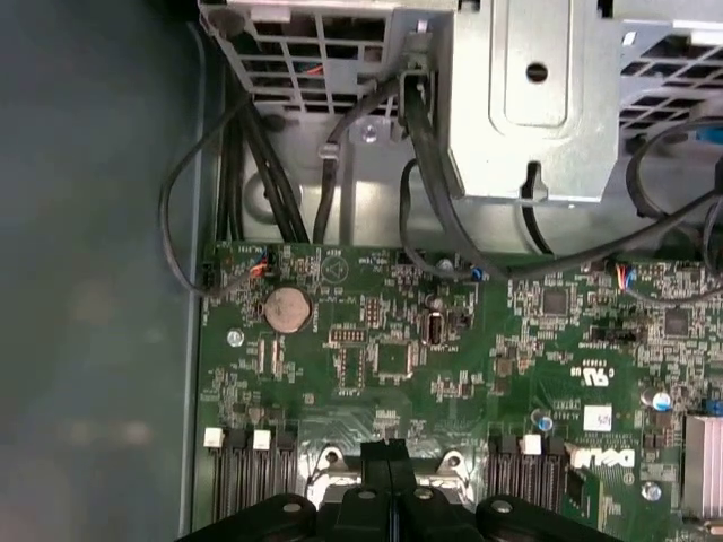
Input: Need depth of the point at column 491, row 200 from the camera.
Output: 5.1 in.
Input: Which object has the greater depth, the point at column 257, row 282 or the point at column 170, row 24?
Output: The point at column 257, row 282.
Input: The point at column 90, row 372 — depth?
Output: 4.7 in.
